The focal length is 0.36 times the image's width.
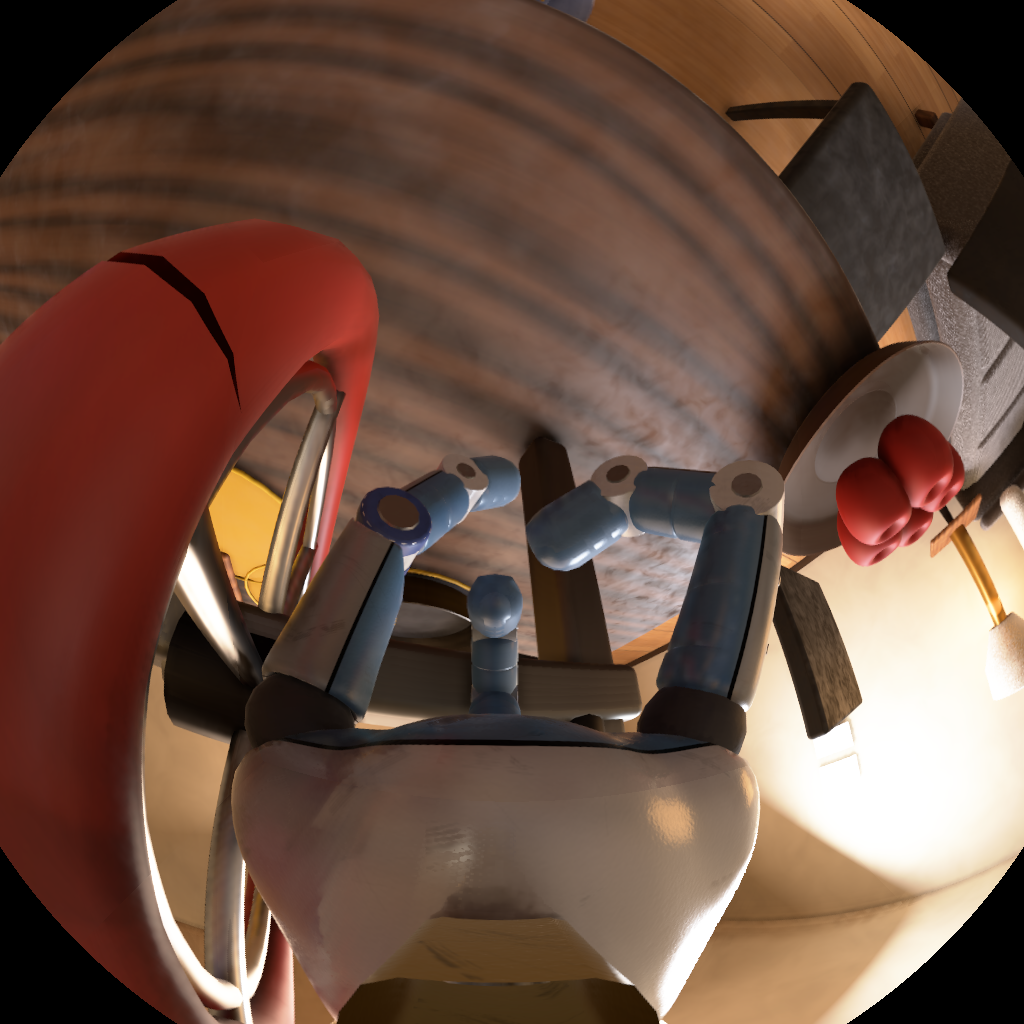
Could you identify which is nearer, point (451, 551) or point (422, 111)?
point (422, 111)

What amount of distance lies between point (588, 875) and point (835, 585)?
296.2 centimetres

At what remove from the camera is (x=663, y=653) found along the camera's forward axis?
10.325ft

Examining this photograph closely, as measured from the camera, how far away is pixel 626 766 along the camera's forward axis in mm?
29

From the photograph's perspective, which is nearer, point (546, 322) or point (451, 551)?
point (546, 322)

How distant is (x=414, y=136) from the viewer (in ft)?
0.431

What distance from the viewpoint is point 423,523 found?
85 mm

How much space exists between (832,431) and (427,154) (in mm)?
475

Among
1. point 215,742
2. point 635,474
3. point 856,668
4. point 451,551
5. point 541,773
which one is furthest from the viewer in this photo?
point 215,742

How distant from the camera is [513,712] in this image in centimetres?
11.6

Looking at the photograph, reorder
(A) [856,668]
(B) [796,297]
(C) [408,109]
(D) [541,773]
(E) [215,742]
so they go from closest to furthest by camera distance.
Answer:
(D) [541,773] → (C) [408,109] → (B) [796,297] → (A) [856,668] → (E) [215,742]

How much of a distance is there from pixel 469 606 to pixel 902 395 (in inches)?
21.64

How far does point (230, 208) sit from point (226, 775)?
318 millimetres

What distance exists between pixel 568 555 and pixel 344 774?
7.2cm

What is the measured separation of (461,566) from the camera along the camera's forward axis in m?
0.476

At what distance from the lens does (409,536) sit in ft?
0.260

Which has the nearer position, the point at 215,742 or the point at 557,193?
the point at 557,193

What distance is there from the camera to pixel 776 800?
158.8 centimetres

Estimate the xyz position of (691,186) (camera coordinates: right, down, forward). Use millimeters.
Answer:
(119, -216, 156)

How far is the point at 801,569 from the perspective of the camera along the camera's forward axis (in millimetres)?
2150

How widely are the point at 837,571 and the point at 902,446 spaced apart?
258.3 centimetres

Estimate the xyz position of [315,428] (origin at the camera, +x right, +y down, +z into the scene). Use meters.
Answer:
(-0.085, -0.036, 0.141)

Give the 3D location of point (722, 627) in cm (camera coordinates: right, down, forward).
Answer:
(3.4, 1.9, 5.1)
